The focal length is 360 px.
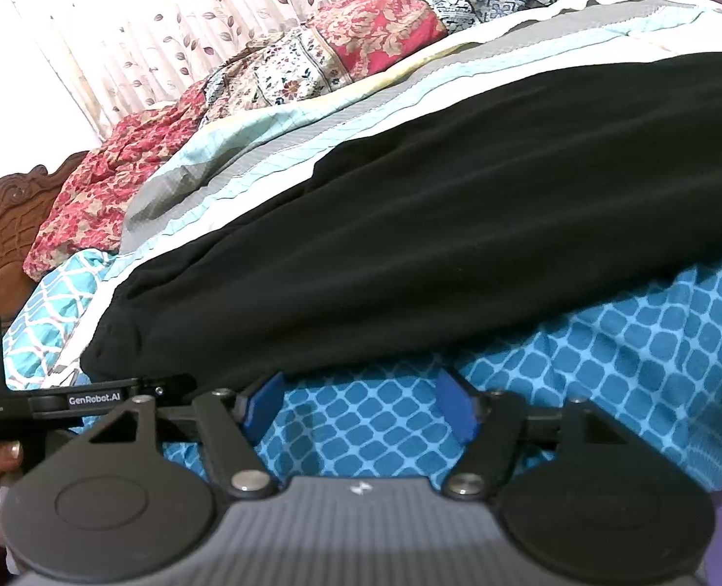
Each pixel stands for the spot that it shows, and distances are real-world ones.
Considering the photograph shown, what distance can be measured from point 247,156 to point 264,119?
8.2 cm

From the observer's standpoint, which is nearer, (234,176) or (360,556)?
(360,556)

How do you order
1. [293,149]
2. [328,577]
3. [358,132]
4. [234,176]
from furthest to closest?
[234,176] > [293,149] > [358,132] > [328,577]

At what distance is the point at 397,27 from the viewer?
0.568 m

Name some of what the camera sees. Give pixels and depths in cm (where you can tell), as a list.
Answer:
- carved wooden headboard (10, 219)
- pants (440, 239)
- blue patterned sheet (611, 357)
- leaf-print curtain (170, 39): 104.5 cm

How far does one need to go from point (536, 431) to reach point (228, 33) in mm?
1514

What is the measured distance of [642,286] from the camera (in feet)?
0.359

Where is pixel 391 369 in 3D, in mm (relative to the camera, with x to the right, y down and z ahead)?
(13, 32, 151)

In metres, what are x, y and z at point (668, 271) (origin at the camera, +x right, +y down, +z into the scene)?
(0.121, -0.008, 0.105)

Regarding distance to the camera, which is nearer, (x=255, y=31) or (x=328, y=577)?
(x=328, y=577)

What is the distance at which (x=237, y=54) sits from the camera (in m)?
0.867

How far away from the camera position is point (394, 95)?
1.574 ft

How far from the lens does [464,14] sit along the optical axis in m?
0.539

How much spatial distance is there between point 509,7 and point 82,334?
1081 mm

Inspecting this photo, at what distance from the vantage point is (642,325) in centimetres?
10.0

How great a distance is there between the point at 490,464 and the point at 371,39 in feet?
2.428

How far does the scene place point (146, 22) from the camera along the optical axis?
97.2 centimetres

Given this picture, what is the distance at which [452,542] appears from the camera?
1.68 inches
